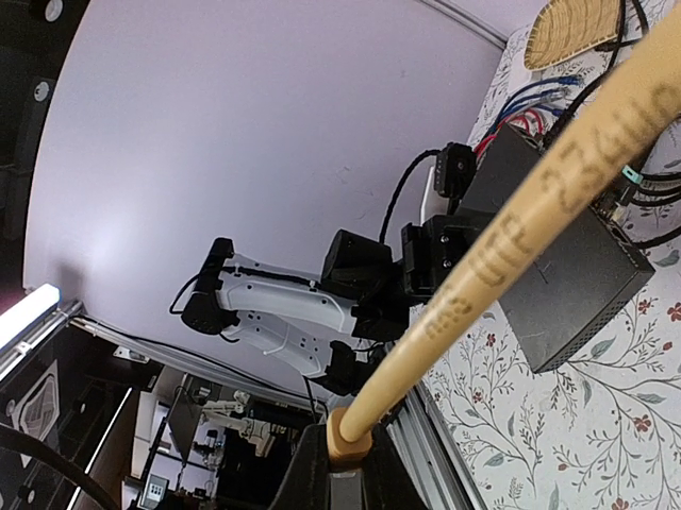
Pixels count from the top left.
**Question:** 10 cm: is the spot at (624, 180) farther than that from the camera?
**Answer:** yes

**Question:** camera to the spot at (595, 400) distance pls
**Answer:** Depth: 26.0 cm.

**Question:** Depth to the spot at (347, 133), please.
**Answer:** Its depth is about 74.1 cm.

